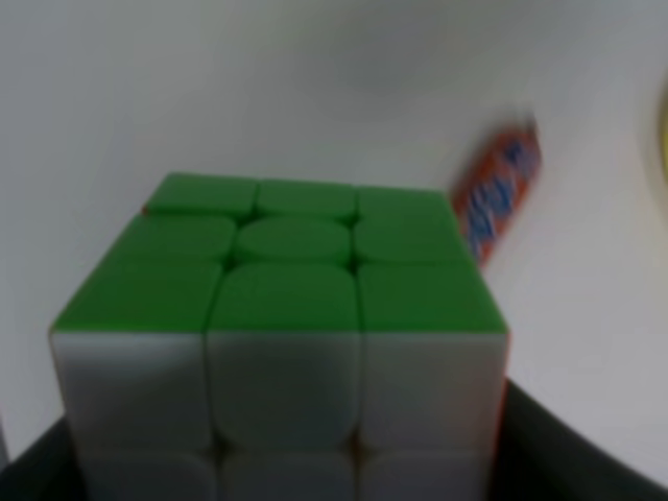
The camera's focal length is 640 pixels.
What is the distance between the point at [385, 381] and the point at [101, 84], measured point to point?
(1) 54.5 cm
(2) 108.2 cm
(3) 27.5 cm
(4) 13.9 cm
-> 3
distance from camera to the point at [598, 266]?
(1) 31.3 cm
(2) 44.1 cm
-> 1
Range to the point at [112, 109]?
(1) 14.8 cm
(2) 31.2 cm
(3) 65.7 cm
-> 2
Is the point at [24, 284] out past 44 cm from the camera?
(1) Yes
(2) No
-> 2
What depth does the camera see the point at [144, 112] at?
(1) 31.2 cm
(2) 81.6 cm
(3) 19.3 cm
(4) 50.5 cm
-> 1
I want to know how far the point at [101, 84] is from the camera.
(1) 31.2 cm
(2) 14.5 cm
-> 1
